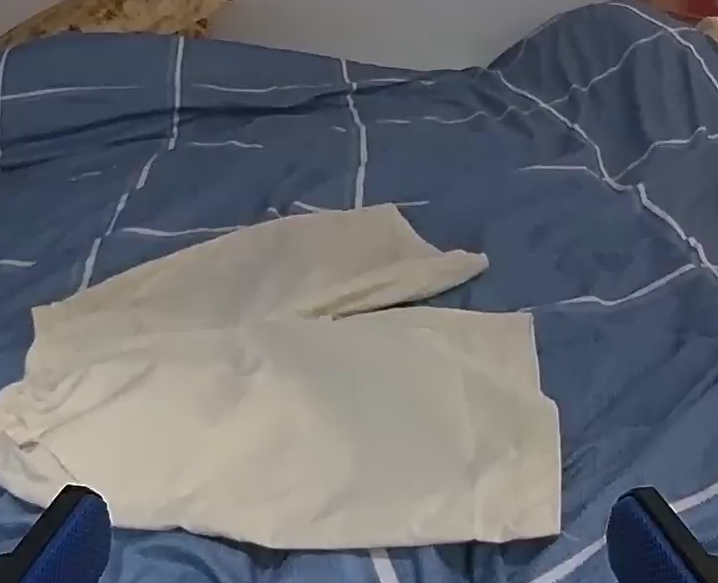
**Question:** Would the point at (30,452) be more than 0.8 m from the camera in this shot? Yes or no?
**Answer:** No.

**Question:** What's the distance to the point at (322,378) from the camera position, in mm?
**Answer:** 409 mm.

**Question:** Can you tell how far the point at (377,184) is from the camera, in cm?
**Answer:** 75.0 cm.

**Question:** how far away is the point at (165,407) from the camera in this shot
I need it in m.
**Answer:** 0.383 m.

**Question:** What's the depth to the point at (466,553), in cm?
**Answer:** 28.0 cm.

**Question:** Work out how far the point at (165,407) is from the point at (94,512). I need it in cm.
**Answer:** 29.9 cm.

